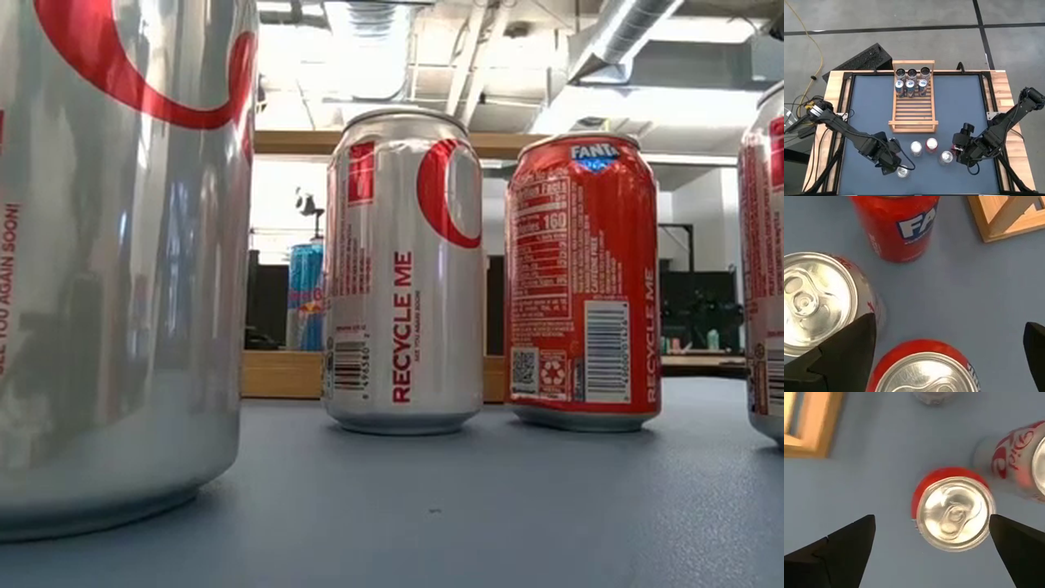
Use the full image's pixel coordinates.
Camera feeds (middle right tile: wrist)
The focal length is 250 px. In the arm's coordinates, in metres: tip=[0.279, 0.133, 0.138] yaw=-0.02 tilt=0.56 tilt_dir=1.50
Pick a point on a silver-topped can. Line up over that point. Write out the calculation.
Silver-topped can: pixel (805, 301)
Where the gripper would land: (937, 336)
Error right in the picture ≈ -0.074 m
Error up in the picture ≈ 0.015 m
Picture right, in the arm's axes = (cos(yaw), sin(yaw)) = (cos(-0.02), sin(-0.02)) = (1.000, -0.020)
Picture up, in the arm's axes = (-sin(yaw), cos(yaw)) = (0.020, 1.000)
Move = error right × picture right + error up × picture up = -0.074 × (1.000, -0.020) + 0.015 × (0.020, 1.000) = (-0.074, 0.016) m
Goal = tip + move = (0.279, 0.133) + (-0.074, 0.016) = (0.205, 0.149) m
Length of the move = √((-0.074)² + 0.016²) = 0.076 m
Lined up already (within 0.02 m)? 0.076 ≥ 0.02, so no
